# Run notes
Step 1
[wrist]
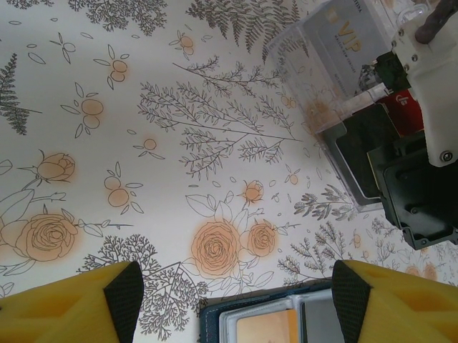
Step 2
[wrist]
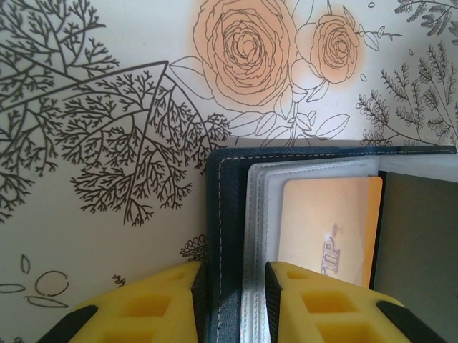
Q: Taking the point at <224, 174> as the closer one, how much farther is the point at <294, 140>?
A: 2.2 cm.
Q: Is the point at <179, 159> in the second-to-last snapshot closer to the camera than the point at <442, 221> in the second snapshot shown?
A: No.
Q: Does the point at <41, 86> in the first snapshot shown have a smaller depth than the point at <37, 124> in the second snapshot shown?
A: No.
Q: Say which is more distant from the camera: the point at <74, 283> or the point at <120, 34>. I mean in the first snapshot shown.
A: The point at <120, 34>.
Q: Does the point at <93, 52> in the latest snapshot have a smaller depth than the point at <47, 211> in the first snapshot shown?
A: Yes.
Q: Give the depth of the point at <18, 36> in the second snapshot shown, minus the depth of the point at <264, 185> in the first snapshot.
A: -17.6 cm.
